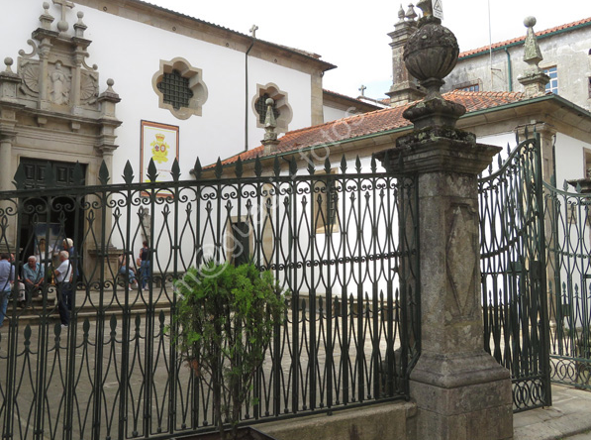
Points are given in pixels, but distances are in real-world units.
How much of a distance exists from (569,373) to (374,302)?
163 inches

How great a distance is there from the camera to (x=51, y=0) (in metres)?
14.8

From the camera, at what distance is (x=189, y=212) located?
362 cm

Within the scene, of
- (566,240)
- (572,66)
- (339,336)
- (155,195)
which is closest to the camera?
(155,195)

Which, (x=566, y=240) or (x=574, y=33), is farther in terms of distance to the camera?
(x=574, y=33)

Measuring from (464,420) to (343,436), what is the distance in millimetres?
953

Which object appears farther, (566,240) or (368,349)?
(368,349)

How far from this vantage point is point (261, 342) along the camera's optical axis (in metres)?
3.09

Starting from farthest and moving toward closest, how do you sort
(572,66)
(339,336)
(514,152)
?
(572,66) → (514,152) → (339,336)

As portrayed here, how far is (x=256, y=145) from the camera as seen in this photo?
65.3 feet

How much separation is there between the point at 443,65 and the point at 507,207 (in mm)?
1606

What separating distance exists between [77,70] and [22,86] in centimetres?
165

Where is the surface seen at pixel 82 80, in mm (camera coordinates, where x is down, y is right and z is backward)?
(-4022, -6155, -15011)

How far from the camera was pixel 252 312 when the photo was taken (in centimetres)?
301

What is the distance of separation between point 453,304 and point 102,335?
2.68 m

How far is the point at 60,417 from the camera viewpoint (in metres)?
4.34

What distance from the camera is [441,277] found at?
4272 mm

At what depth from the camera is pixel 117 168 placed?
51.2 feet

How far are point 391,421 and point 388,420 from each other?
1.2 inches

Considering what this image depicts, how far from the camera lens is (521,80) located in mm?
10532

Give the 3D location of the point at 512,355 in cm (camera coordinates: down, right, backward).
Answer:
(129, 206, -521)

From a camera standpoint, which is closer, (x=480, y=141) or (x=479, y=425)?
(x=479, y=425)

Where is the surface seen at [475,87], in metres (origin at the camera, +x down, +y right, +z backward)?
(-6.43, 8.74, -26.23)
